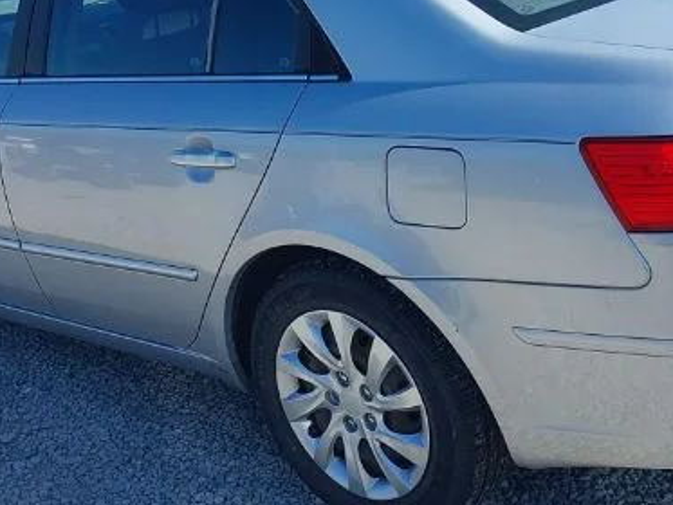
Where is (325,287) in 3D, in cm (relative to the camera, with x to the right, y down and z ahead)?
(-3, 8, 298)

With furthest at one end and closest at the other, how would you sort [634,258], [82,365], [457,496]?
1. [82,365]
2. [457,496]
3. [634,258]

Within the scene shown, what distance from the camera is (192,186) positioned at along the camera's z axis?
10.6 ft

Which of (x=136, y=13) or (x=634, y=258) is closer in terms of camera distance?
(x=634, y=258)

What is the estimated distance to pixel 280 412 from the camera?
327cm

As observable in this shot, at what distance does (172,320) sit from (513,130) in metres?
1.32

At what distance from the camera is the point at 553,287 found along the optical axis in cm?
256

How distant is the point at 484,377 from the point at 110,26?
161 cm

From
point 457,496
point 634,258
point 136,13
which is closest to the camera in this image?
point 634,258

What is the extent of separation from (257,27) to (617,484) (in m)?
1.48

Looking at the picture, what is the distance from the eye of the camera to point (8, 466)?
3800 mm

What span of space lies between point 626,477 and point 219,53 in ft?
4.97

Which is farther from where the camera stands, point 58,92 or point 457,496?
point 58,92

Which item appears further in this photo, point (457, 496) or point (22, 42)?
point (22, 42)

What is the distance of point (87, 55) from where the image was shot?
12.1 ft

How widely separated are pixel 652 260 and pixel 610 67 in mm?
391

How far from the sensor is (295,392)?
3.23 m

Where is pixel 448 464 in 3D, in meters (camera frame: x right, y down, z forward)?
(0.26, 0.48, 2.92)

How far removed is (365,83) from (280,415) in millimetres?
931

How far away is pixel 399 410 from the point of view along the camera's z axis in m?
2.99

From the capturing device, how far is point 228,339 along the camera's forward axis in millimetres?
3376

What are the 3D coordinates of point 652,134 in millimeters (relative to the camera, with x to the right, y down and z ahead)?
(595, -223, 2379)

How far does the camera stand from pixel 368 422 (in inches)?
121
